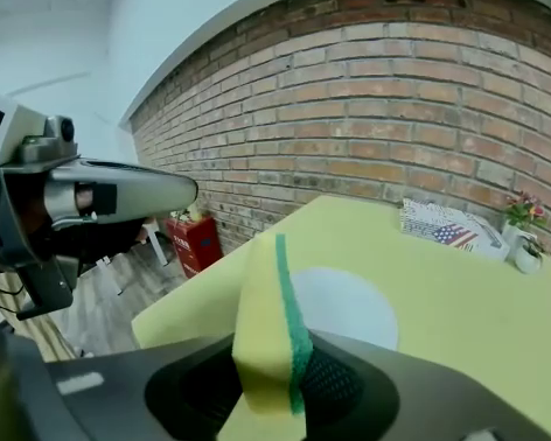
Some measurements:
### I'd like the distance from the camera to point (402,280). (in mm) A rough figure will do.
212

### ok so point (341,229) and point (252,376), which one is further away from the camera in this shot
point (341,229)

### Is the white plate at (351,309) further back in the scene than point (244,89)? Yes or no?
no

